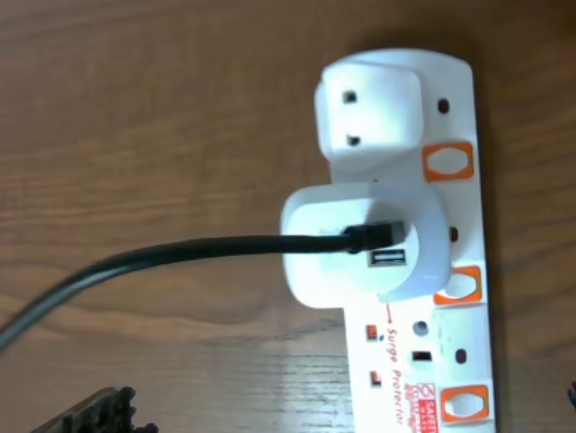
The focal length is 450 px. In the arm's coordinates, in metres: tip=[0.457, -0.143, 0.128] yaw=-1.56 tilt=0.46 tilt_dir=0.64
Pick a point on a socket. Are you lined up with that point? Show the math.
Socket: at (419, 277)
Where the gripper would land: (408, 310)
Offset right in the picture ≈ 0.008 m
Offset up in the picture ≈ 0.020 m
Picture right, in the arm's axes = (cos(yaw), sin(yaw)) = (cos(-1.56), sin(-1.56)) = (0.011, -1.000)
Picture up, in the arm's axes = (-sin(yaw), cos(yaw)) = (1.000, 0.011)
Move = offset right × picture right + offset up × picture up = 0.008 × (0.011, -1.000) + 0.020 × (1.000, 0.011) = (0.020, -0.008) m
Target = tip + move = (0.457, -0.143) + (0.020, -0.008) = (0.477, -0.151) m
Length of the move = √(0.020² + (-0.008)²) = 0.022 m
Lined up (within 0.02 m)? 0.022 ≥ 0.02, so no
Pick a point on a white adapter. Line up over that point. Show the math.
White adapter: at (332, 280)
Where the gripper would land: (408, 310)
Offset right in the picture ≈ -0.026 m
Offset up in the picture ≈ 0.017 m
Picture right, in the arm's axes = (cos(yaw), sin(yaw)) = (cos(-1.56), sin(-1.56)) = (0.011, -1.000)
Picture up, in the arm's axes = (-sin(yaw), cos(yaw)) = (1.000, 0.011)
Move = offset right × picture right + offset up × picture up = -0.026 × (0.011, -1.000) + 0.017 × (1.000, 0.011) = (0.017, 0.026) m
Target = tip + move = (0.457, -0.143) + (0.017, 0.026) = (0.474, -0.117) m
Length of the move = √(0.017² + 0.026²) = 0.031 m
Lined up before moving (within 0.02 m)? 0.031 ≥ 0.02, so no
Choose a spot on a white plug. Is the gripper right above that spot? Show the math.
White plug: at (370, 103)
Where the gripper would land: (408, 310)
Offset right in the picture ≈ -0.016 m
Offset up in the picture ≈ 0.091 m
Picture right, in the arm's axes = (cos(yaw), sin(yaw)) = (cos(-1.56), sin(-1.56)) = (0.011, -1.000)
Picture up, in the arm's axes = (-sin(yaw), cos(yaw)) = (1.000, 0.011)
Move = offset right × picture right + offset up × picture up = -0.016 × (0.011, -1.000) + 0.091 × (1.000, 0.011) = (0.091, 0.017) m
Target = tip + move = (0.457, -0.143) + (0.091, 0.017) = (0.548, -0.126) m
Length of the move = √(0.091² + 0.017²) = 0.093 m
Lined up (within 0.02 m)? 0.093 ≥ 0.02, so no
